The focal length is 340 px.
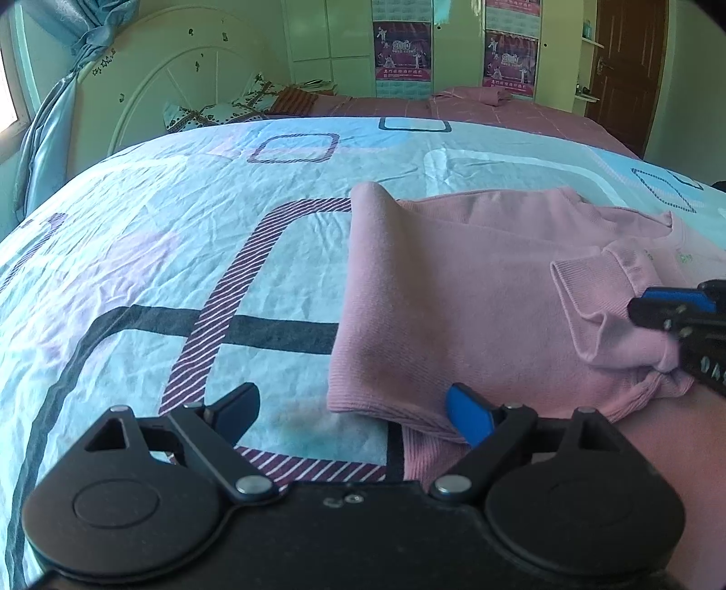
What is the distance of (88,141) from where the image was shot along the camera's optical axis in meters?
0.616

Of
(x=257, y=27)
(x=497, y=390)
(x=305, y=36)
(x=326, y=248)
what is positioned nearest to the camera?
(x=497, y=390)

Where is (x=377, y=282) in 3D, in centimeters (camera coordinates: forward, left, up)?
(18.0, -1.3, 1.4)

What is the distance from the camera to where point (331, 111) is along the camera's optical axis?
58.92 inches

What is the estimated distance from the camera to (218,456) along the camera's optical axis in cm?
6.7

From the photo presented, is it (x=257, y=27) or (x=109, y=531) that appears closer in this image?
(x=109, y=531)

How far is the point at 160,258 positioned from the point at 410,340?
222 mm

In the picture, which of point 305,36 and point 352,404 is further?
point 305,36

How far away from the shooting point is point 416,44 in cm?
175.7

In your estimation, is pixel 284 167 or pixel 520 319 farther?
pixel 284 167

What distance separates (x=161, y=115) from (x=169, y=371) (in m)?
1.141

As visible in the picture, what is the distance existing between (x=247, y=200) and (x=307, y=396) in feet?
0.728

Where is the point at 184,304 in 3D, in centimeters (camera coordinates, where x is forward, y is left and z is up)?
(21.6, 11.9, 0.2)

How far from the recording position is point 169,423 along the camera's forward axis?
0.272ft

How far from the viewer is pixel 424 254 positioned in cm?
22.8

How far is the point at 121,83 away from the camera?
0.662 m

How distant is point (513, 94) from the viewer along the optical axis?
6.153 feet

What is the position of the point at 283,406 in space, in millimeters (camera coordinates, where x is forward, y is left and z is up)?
(165, 36, -50)

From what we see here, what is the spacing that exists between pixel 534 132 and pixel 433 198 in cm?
125.7

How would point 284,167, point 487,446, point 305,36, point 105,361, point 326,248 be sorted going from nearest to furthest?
point 487,446 → point 105,361 → point 326,248 → point 284,167 → point 305,36

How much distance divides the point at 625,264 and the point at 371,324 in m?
0.223

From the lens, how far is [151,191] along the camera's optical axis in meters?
0.348

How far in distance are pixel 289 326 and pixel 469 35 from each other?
2.487 metres
